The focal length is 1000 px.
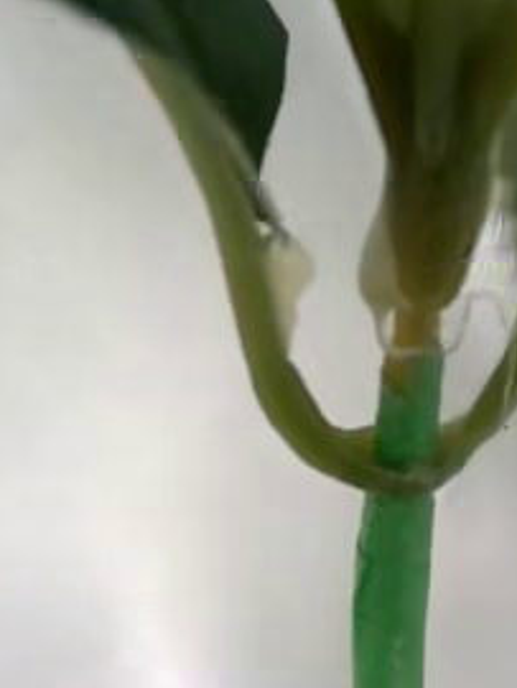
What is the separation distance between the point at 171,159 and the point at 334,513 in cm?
6.3

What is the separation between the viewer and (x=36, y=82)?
144mm

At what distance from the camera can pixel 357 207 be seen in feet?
0.50

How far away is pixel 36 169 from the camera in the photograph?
14.7 cm

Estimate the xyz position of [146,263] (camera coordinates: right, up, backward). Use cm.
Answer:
(-1.6, 1.2, -15.2)

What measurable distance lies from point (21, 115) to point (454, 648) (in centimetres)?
11.2

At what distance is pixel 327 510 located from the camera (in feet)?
0.54

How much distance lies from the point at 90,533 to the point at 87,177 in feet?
0.18

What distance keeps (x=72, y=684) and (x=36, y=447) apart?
1.62 inches

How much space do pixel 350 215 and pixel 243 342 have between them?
26 mm

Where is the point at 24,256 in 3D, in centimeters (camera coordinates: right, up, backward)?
(-3.4, 1.3, -15.1)

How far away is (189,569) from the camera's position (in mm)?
166

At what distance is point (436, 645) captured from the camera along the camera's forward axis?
0.568 feet

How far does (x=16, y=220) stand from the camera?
0.490ft

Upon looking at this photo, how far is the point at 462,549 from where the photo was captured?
168mm

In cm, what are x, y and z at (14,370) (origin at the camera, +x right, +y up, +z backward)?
(-3.6, -0.4, -15.5)

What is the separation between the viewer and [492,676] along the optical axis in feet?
0.58
